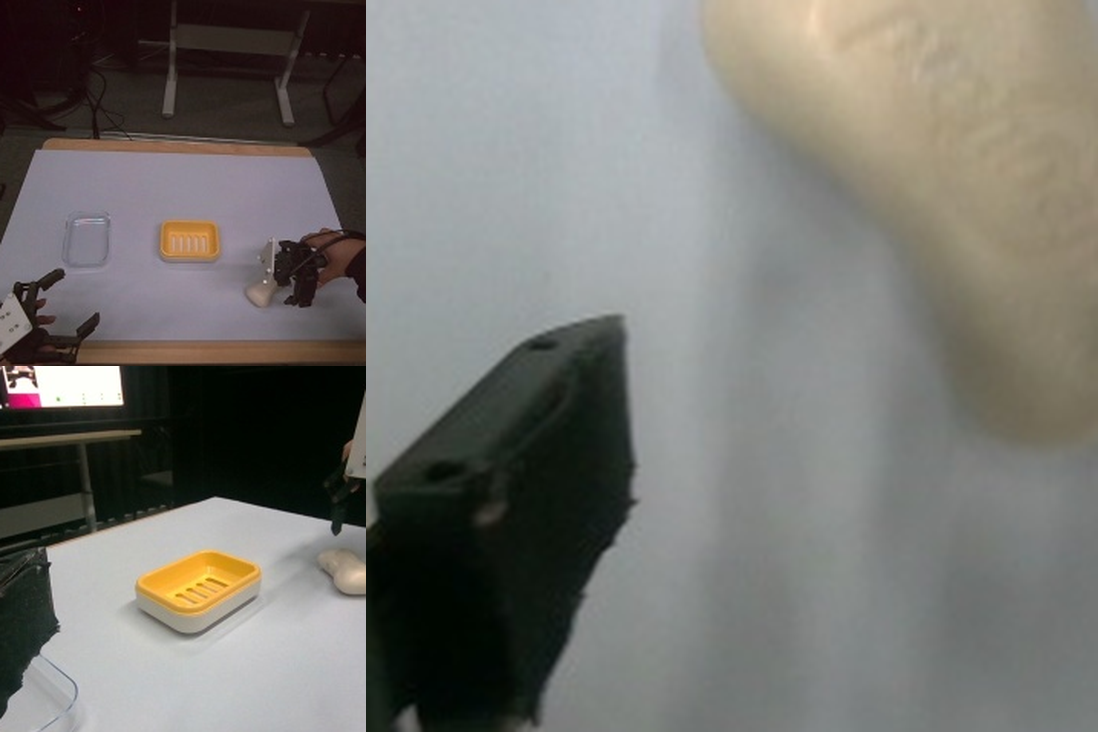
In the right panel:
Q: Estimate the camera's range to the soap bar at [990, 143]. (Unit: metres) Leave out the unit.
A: 0.105
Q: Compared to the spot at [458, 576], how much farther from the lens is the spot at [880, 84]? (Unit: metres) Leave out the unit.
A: 0.032
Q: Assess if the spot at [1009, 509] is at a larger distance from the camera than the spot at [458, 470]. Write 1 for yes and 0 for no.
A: 1
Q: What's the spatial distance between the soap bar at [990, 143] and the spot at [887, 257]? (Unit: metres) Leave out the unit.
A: 0.042
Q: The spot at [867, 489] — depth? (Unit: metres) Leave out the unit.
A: 0.162
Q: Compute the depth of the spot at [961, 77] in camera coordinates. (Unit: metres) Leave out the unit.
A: 0.102
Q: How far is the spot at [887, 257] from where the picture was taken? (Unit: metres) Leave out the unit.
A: 0.145
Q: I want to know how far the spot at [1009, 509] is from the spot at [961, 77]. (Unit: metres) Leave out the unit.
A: 0.090
